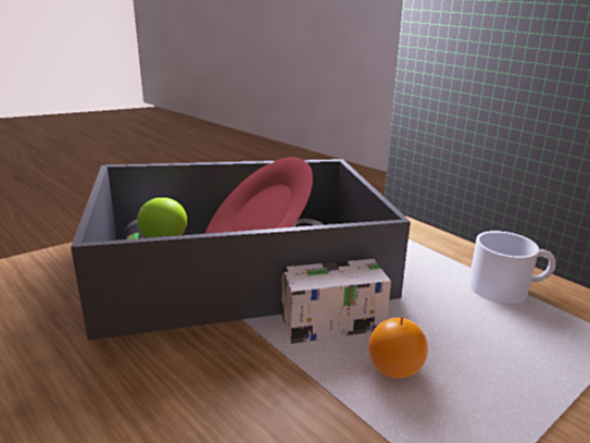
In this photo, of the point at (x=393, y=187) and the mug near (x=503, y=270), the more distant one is the point at (x=393, y=187).
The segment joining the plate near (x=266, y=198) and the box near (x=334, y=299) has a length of 25 cm.
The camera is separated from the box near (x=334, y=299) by 59 cm.
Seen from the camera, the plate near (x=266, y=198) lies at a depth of 78 cm.
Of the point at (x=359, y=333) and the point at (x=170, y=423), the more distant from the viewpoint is the point at (x=359, y=333).
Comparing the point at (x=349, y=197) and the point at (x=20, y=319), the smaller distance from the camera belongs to the point at (x=20, y=319).
